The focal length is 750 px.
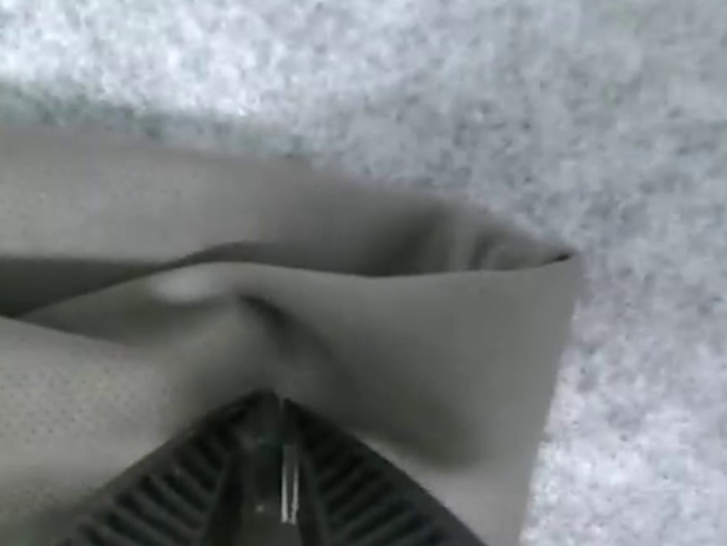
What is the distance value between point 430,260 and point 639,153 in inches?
1.42

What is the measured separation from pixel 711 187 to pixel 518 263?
0.105ft

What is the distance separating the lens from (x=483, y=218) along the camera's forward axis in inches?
4.73

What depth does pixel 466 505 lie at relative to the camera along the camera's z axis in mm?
127

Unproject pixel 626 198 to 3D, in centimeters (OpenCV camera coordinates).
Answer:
(4.1, -1.2, 12.0)

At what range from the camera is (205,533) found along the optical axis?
0.10 m

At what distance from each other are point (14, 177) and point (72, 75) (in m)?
0.02

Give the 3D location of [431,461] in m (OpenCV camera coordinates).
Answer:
(0.011, 0.031, 0.124)

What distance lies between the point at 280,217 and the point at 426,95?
0.095ft

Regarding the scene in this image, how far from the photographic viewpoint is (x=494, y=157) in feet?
0.39

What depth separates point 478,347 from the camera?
11.4 centimetres

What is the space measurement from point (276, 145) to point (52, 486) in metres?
0.07

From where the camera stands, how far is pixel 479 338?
11.4 cm

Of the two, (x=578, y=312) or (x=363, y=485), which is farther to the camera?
(x=578, y=312)

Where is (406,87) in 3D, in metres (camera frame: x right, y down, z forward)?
(0.007, -0.028, 0.116)

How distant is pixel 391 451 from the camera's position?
0.12 m

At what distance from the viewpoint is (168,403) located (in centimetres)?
12.1

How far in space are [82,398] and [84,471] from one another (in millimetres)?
15

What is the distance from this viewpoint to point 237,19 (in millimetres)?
113
